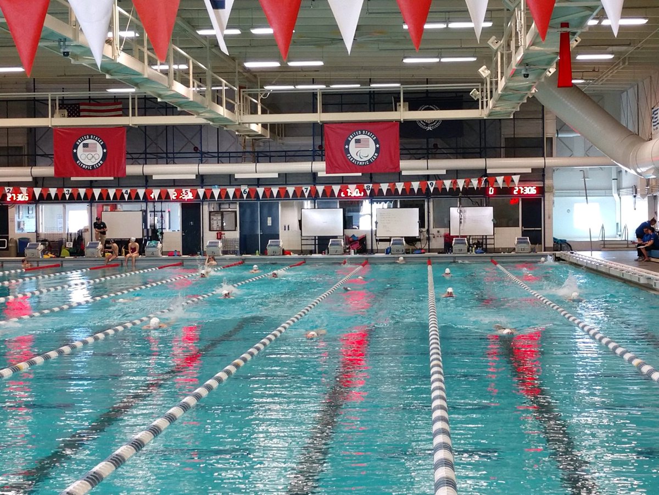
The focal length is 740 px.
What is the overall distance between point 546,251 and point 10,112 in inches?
775

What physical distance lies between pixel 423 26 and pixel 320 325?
5543 mm

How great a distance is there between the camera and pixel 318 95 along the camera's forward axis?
742 inches

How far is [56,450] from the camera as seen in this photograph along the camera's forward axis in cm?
485

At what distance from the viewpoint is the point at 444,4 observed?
14.3m

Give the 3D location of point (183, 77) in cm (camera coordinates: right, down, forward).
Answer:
(-399, -463, 2030)

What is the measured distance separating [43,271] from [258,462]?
16993 mm

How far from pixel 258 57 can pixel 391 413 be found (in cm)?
1517

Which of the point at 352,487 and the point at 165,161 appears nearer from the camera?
the point at 352,487

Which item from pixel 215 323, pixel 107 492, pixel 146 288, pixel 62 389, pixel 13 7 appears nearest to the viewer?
pixel 107 492

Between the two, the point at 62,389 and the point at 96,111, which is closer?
the point at 62,389

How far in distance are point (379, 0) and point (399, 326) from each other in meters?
6.95

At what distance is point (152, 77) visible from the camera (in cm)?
1255

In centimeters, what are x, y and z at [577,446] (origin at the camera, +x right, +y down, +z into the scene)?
(161, 129, 480)

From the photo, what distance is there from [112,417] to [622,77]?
2136 cm

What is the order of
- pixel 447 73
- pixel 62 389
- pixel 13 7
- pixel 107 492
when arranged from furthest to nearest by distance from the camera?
1. pixel 447 73
2. pixel 62 389
3. pixel 13 7
4. pixel 107 492

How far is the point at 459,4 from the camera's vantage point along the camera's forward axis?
14.2 metres

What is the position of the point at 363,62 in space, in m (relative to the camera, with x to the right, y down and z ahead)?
(0.95, -5.16, 20.78)

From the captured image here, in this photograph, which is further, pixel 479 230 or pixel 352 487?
pixel 479 230

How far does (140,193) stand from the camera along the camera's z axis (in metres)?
26.0

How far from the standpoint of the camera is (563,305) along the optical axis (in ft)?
38.9

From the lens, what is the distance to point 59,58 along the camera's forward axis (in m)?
19.5

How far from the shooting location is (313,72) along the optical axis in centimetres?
2225
